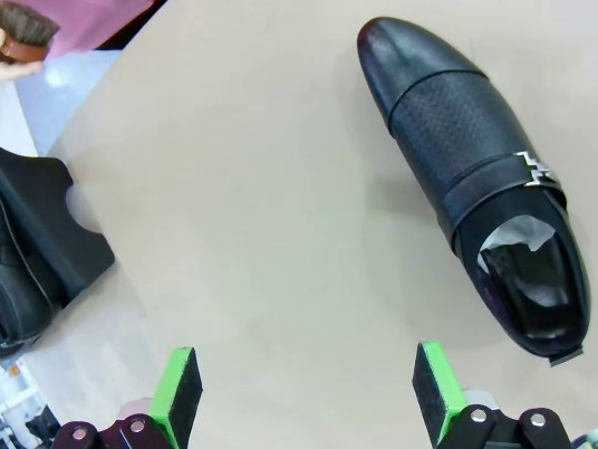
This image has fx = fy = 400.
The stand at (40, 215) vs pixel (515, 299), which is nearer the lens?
pixel (515, 299)

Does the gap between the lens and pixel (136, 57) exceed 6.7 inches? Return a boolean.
true

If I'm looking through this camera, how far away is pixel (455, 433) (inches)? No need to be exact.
approx. 3 inches

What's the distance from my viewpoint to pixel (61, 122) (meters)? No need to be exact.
approx. 1.74 meters

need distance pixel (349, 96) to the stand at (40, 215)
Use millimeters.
approx. 361 millimeters

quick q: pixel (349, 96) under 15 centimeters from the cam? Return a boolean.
false

